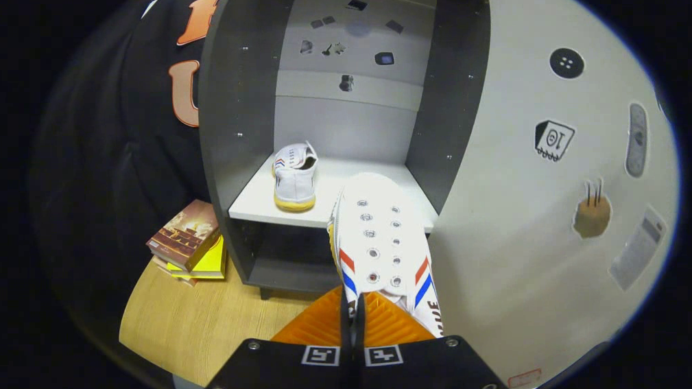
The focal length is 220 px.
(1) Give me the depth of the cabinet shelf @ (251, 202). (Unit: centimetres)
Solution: Approx. 31.6 cm.
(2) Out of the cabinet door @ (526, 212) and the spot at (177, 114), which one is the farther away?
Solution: The spot at (177, 114).
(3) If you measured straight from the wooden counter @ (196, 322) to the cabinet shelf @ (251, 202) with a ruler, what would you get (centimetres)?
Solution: Approx. 37.2 cm.
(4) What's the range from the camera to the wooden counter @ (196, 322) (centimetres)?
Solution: Approx. 33.8 cm.
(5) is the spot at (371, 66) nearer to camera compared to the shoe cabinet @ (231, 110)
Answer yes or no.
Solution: No.
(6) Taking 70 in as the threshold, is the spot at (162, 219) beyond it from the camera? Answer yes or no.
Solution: No.
